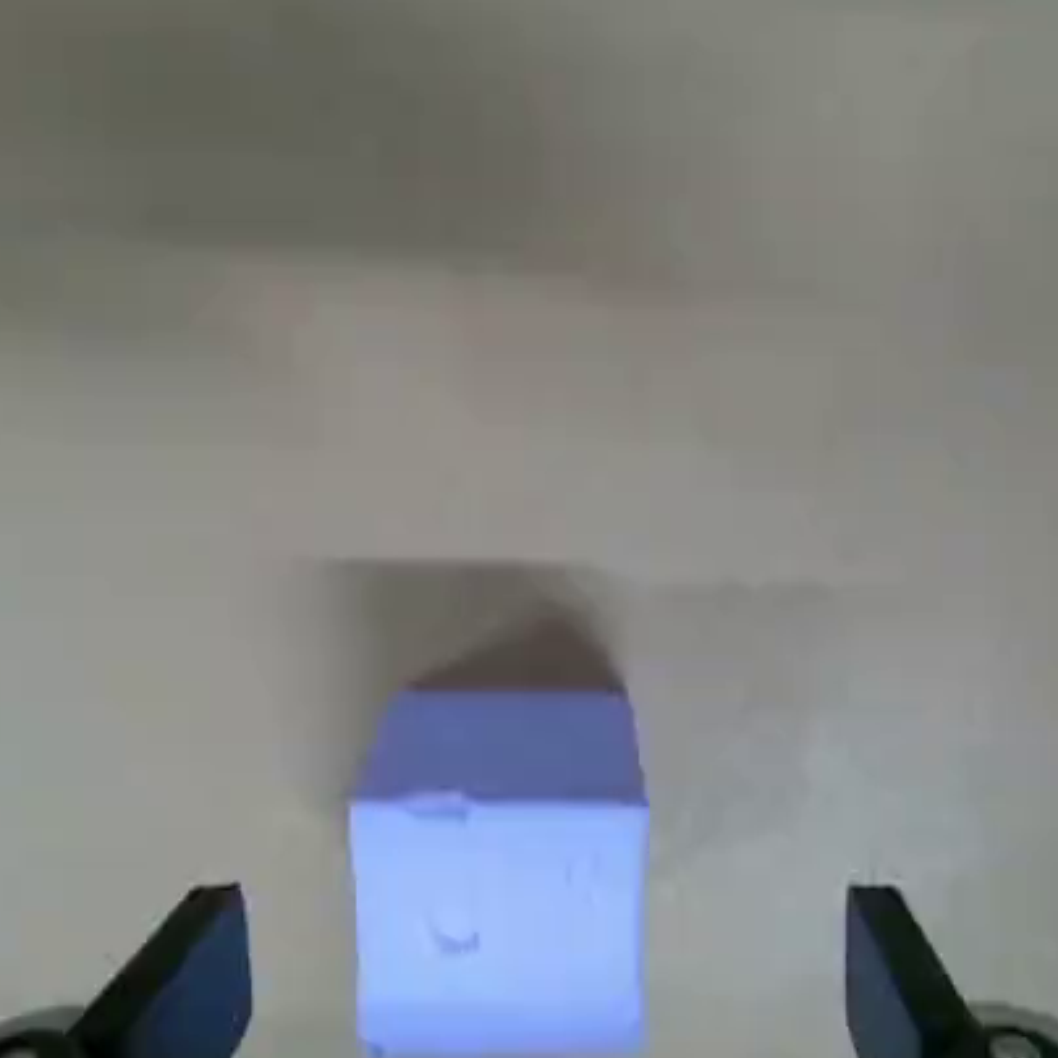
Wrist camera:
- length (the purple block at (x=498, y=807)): 8.0cm.
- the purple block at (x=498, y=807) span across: 5.7cm.
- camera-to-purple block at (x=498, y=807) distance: 19.7cm.
